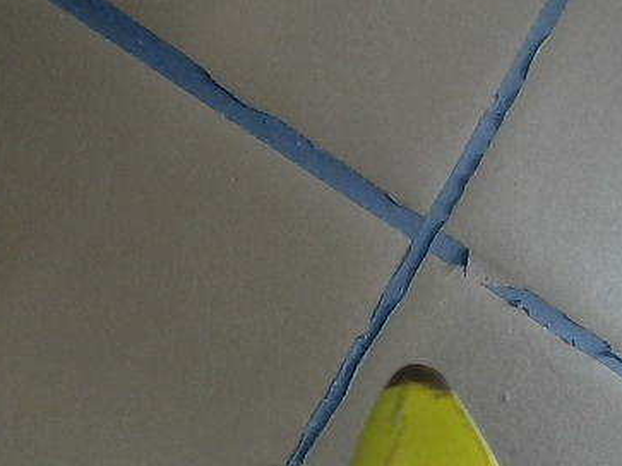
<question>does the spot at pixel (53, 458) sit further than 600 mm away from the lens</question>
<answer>No.</answer>
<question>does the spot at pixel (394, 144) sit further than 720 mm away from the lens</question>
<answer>No.</answer>
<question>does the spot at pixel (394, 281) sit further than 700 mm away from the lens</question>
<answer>No.</answer>
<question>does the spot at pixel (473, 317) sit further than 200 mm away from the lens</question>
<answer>Yes.</answer>
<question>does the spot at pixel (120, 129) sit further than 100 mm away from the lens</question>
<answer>Yes.</answer>
